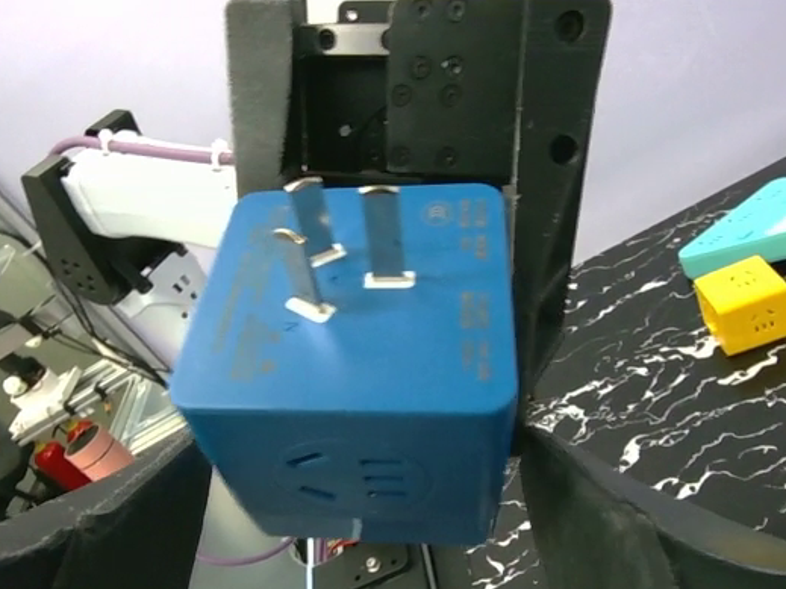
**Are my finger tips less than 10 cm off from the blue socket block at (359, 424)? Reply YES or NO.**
YES

